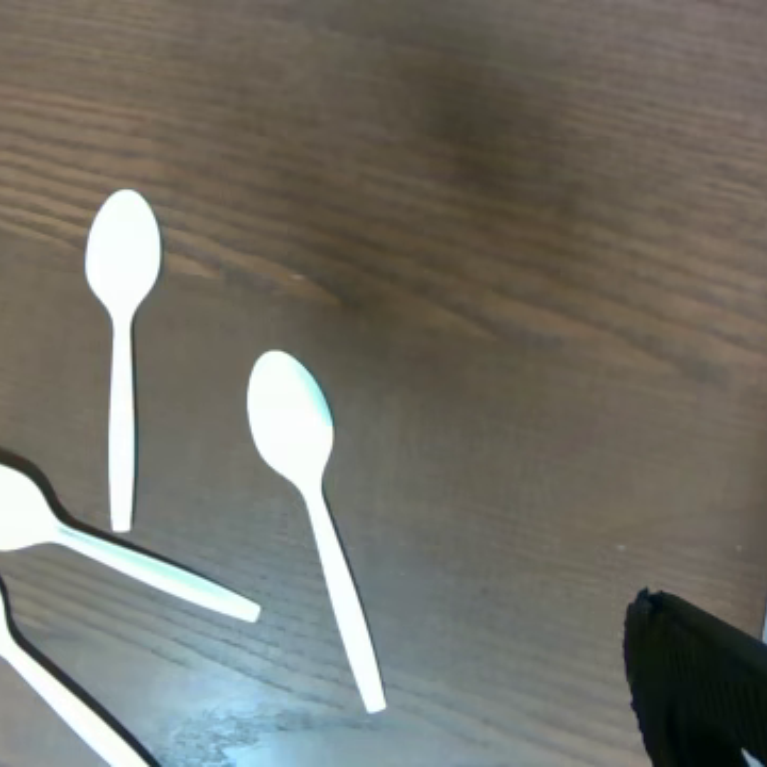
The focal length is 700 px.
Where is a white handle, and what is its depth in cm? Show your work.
Location: (341, 589)
Opposite edges: (312, 491), (378, 710)
Size in the image = √((378 − 312)² + (710 − 491)²) = 229 px
Actual size ≈ 10.1 cm
Depth = focal length × actual size ÷ size in the image = 700 × 10.1 ÷ 229 = 30.9 cm
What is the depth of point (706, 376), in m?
0.318
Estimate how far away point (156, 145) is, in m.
0.353
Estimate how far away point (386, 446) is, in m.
0.323
